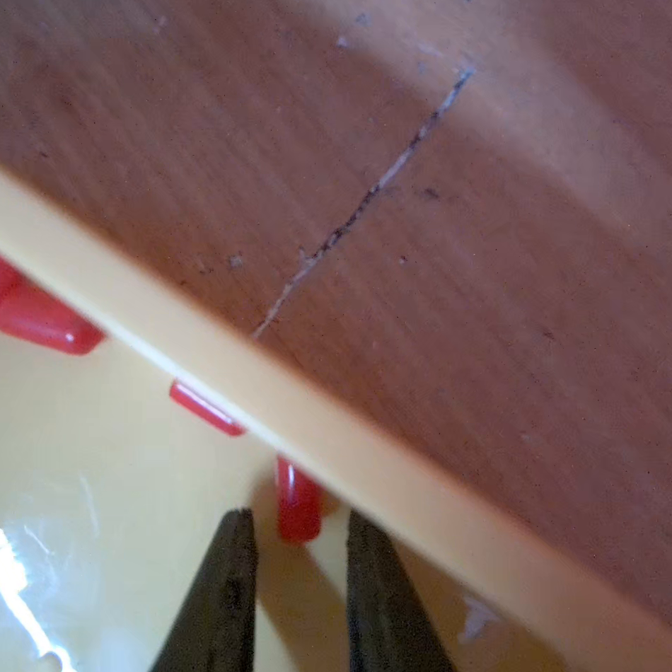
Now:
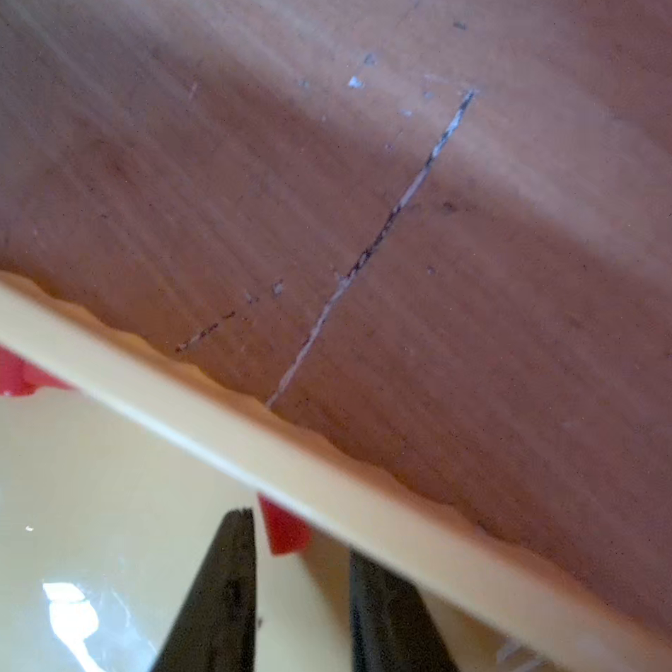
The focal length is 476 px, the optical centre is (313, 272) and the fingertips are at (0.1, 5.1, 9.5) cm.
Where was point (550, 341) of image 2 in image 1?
[519, 349]
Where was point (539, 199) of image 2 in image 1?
[525, 198]
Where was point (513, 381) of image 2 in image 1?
[477, 387]
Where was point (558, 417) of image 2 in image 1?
[518, 428]
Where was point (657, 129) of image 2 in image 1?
[653, 139]
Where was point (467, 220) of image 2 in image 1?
[448, 210]
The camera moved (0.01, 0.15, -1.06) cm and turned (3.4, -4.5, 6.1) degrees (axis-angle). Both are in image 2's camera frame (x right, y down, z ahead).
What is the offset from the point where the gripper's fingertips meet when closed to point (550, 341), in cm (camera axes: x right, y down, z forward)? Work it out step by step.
In image 1: (519, 349)
Lens distortion: small
With the camera's turn undone = (519, 349) rotated by (-3.4, 4.5, -6.1) degrees = (576, 356)
Parallax in x = 576 − 550 = 26 px
Pixels from centre = 576 − 313 = 263 px
Depth = (focal length × move right − pixels from centre × move ahead) / parallax = (476 × 0.01 − 263 × (-1.06)) / 26 = (4.76 − (-278.78)) / 26 = 283.54 / 26 = 10.9 cm
Right of the camera = (x − centre x) × depth / focal length = (550 − 313) × 10.9 / 476 = 5.4 cm
Down from the camera = (y − centre y) × depth / focal length = (341 − 272) × 10.9 / 476 = 1.6 cm
From the fingertips = (right, down, depth) − fingertips = (5.4, 1.6, 10.9) − (0.1, 5.1, 9.5) = (5.3, -3.5, 1.4) cm
Between the fingers? no
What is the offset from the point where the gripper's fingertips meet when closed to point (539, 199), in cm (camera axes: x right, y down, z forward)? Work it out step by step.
In image 1: (525, 198)
Lens distortion: small
With the camera's turn undone = (525, 198) rotated by (-3.4, 4.5, -6.1) degrees = (561, 200)
Parallax in x = 561 − 539 = 22 px
Pixels from centre = 561 − 313 = 248 px
Depth = (focal length × move right − pixels from centre × move ahead) / parallax = (476 × 0.01 − 248 × (-1.06)) / 22 = (4.76 − (-262.88)) / 22 = 267.64 / 22 = 12.2 cm
Right of the camera ≈ 5.8 cm
Down from the camera ≈ -1.7 cm
From the fingertips = (right, down, depth) − fingertips = (5.8, -1.7, 12.2) − (0.1, 5.1, 9.5) = (5.7, -6.8, 2.7) cm
Between the fingers? no
